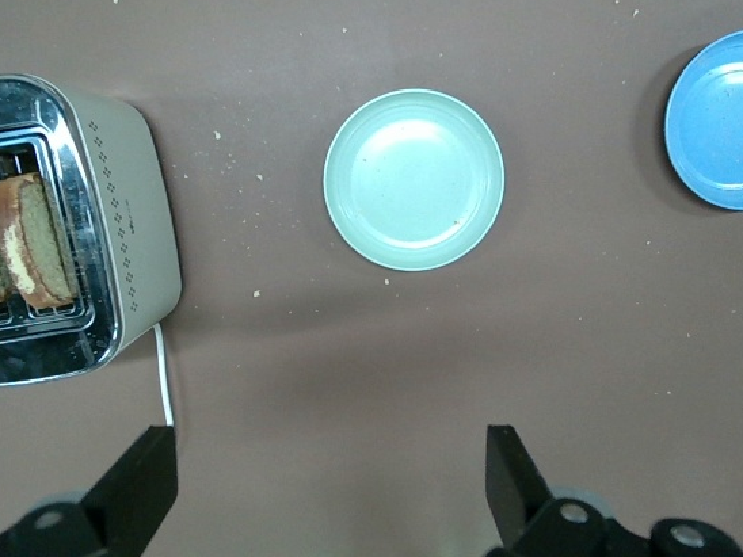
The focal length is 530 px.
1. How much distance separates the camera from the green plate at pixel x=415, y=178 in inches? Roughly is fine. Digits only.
23
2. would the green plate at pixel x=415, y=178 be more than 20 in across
No
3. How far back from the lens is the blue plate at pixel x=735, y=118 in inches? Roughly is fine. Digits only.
23
